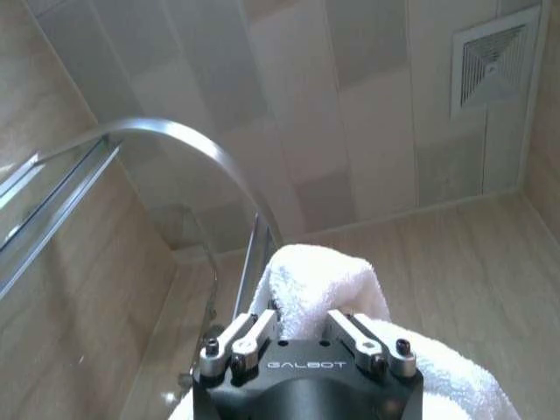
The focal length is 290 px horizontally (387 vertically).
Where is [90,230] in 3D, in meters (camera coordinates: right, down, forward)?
(-0.932, 0.056, 1.360)

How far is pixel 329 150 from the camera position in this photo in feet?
4.630

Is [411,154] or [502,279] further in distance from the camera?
[411,154]

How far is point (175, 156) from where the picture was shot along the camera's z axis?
1504mm

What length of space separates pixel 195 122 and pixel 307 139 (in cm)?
55.4

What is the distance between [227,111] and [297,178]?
43.6 centimetres

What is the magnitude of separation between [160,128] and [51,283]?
0.705 meters

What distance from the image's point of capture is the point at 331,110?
1.310 m

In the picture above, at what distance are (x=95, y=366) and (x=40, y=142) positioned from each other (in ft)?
2.539

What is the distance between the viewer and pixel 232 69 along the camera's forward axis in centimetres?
126.0

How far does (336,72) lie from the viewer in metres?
1.227

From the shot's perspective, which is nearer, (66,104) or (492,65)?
(492,65)

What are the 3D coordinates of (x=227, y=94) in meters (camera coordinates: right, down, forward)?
(-0.260, -0.420, 1.316)

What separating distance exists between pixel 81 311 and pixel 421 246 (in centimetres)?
160.5

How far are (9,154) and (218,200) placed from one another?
0.875 m

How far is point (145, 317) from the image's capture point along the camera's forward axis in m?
1.595

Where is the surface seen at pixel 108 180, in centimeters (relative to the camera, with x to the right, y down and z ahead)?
(-92.7, -13.7, 149.8)

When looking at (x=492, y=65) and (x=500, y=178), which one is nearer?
(x=492, y=65)

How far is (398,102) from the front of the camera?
1267 mm

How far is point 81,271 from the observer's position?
1.290 meters

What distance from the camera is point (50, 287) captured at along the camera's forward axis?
115.8 cm
